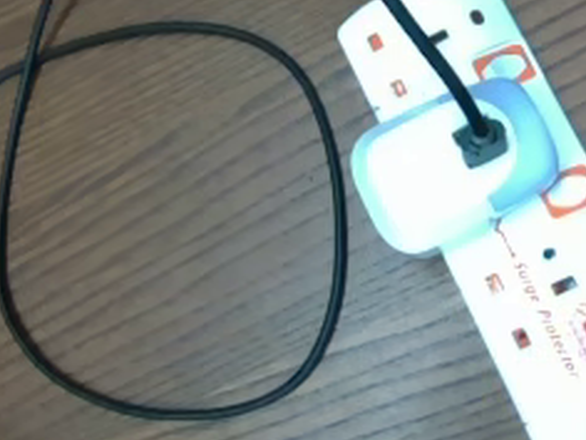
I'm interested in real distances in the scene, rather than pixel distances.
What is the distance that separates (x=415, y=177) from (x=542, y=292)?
0.07 m

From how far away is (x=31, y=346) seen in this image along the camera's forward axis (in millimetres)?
385

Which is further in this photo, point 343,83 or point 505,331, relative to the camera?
point 343,83

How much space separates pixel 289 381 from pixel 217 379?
0.03 metres

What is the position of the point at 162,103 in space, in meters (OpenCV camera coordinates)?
(-0.062, -0.055, 0.384)

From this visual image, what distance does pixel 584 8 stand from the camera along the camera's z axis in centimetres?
33.5

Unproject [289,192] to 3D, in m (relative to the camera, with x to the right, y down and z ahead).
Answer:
(-0.002, -0.012, 0.361)

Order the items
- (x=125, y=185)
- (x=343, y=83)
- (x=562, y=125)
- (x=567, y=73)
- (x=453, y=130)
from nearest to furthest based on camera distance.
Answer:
(x=453, y=130) → (x=562, y=125) → (x=567, y=73) → (x=343, y=83) → (x=125, y=185)

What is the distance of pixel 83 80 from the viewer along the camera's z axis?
0.40m

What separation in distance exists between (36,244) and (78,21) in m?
0.11

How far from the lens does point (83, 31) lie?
40.1 centimetres

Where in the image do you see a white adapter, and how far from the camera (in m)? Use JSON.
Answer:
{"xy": [438, 167], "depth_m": 0.285}

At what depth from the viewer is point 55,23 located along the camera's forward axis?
0.41 meters

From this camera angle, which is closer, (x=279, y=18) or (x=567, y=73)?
(x=567, y=73)

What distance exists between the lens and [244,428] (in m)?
0.35

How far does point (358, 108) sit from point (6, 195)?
0.18m

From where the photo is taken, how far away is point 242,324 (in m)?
0.36

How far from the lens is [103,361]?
1.229 ft
